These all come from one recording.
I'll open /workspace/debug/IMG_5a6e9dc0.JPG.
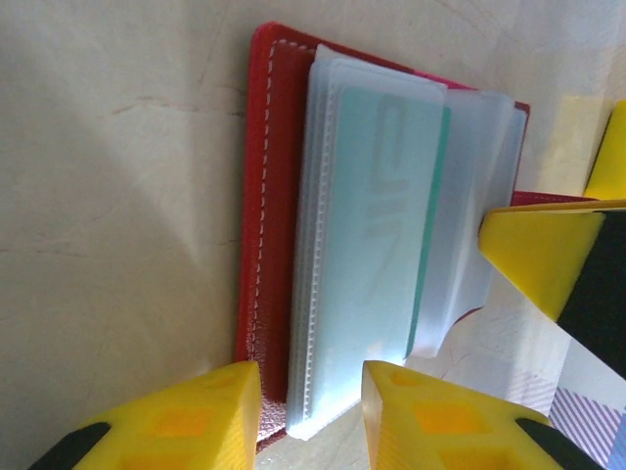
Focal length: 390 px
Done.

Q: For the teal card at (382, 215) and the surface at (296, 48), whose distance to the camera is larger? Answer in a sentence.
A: My answer is the teal card at (382, 215).
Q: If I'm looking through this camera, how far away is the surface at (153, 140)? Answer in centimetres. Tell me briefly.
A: Close to 6.7 centimetres.
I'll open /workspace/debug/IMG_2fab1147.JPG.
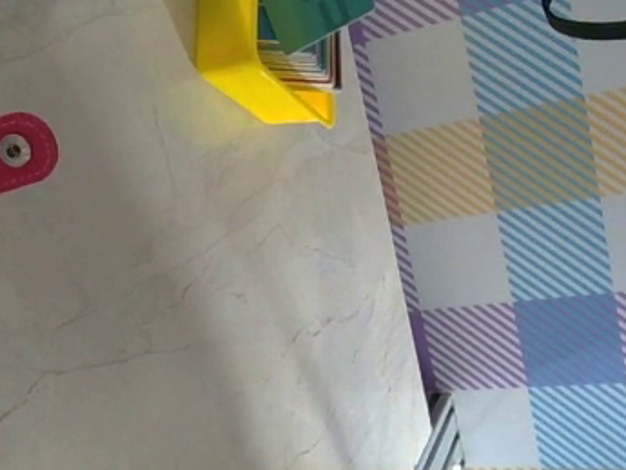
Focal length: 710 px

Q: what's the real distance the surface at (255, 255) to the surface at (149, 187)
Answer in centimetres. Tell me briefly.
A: About 9.4 centimetres.
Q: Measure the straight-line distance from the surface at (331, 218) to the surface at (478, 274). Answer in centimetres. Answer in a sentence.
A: I'd say 23.7 centimetres.
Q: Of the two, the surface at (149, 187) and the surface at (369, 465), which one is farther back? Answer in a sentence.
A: The surface at (369, 465) is further.
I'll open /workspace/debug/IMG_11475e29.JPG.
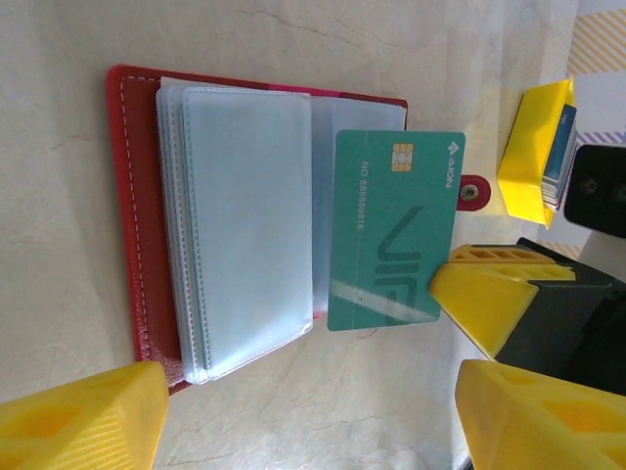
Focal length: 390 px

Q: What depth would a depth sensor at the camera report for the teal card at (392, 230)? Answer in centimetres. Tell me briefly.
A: Maybe 15.9 centimetres.
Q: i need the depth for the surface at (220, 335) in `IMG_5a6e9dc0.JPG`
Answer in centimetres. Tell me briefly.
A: Around 8.8 centimetres.
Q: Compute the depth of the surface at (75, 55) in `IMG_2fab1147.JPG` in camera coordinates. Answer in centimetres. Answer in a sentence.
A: The depth is 28.4 centimetres.
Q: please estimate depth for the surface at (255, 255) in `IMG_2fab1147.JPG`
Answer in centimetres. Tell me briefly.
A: Roughly 39.6 centimetres from the viewpoint.
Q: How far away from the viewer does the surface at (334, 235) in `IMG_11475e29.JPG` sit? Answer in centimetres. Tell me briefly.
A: 15.6 centimetres, roughly.
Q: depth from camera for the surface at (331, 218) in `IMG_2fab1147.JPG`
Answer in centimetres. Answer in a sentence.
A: The camera is 50.1 centimetres from the surface at (331, 218) in `IMG_2fab1147.JPG`.
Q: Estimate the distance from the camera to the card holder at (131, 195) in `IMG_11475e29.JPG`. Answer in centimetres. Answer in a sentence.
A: It's roughly 10.9 centimetres from the lens.
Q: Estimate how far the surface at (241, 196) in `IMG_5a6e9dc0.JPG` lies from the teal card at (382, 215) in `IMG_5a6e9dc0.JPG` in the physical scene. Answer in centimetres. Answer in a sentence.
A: I get 3.8 centimetres.
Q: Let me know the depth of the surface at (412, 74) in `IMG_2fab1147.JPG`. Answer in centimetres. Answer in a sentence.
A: That's 66.0 centimetres.
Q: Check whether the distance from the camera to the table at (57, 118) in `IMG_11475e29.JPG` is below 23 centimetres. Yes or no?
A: yes
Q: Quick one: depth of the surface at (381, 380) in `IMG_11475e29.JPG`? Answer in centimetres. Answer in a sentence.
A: The surface at (381, 380) in `IMG_11475e29.JPG` sits about 25.6 centimetres away.
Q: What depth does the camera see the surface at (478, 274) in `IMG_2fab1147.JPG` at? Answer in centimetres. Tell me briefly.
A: 68.4 centimetres from the camera.
